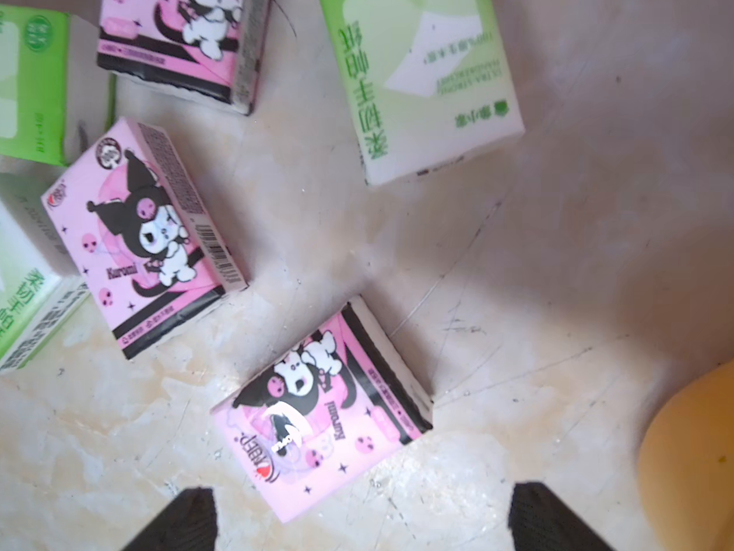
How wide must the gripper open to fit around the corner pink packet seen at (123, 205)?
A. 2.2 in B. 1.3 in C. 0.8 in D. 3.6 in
A
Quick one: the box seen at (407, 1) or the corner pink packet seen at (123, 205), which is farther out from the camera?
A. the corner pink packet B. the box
A
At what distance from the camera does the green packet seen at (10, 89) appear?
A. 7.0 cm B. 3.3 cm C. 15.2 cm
C
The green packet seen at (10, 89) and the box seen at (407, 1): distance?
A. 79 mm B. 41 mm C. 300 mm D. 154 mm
D
